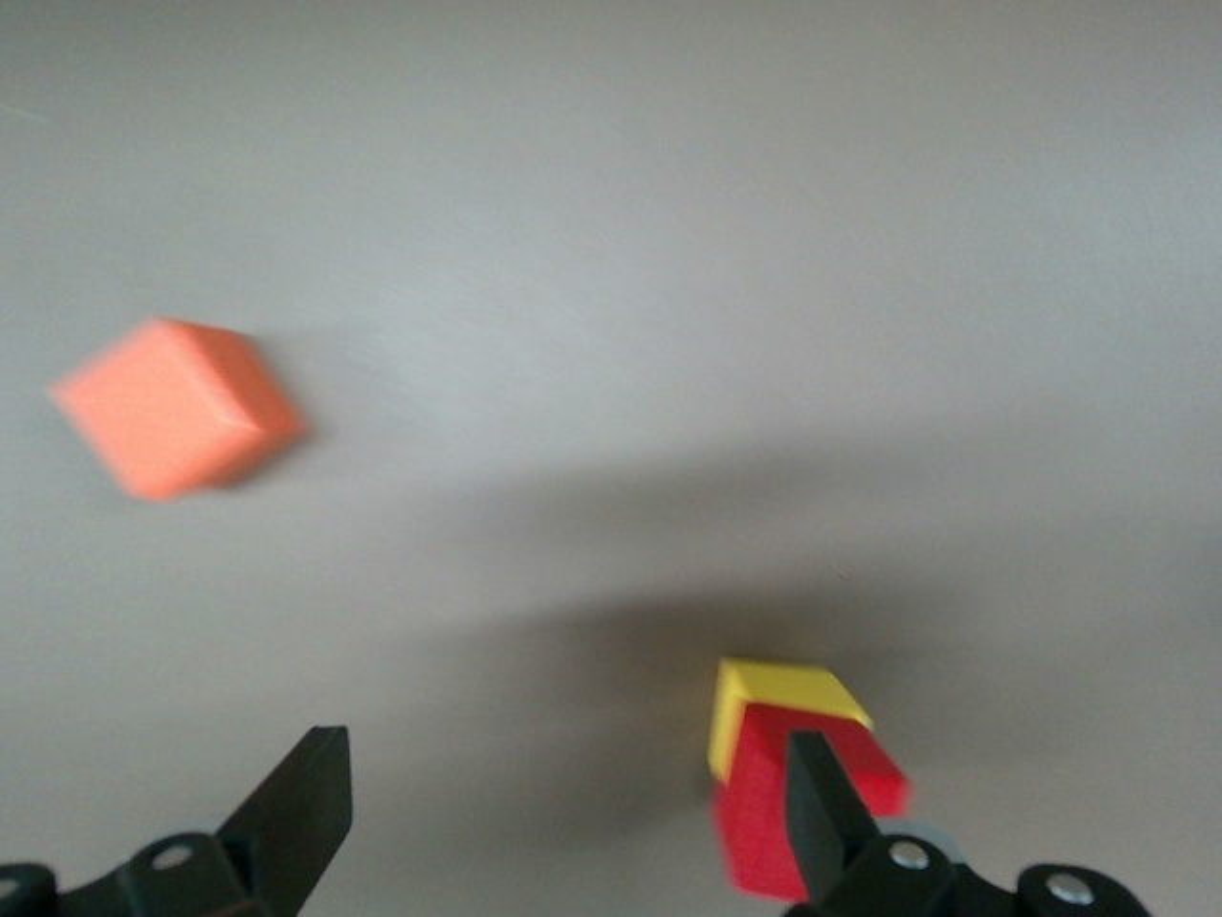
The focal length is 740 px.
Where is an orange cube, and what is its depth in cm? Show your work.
Position in the image: (176, 405)
Opposite edges: (105, 464), (262, 353)
Size in the image = √((262 - 105)² + (464 - 353)²) = 192 px
True size ≈ 7.4 cm
Distance = focal length × true size / size in the image = 740 × 7.4 / 192 = 28.5 cm
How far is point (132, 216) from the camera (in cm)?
30.4
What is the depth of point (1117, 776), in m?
0.35
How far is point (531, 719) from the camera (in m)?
0.34
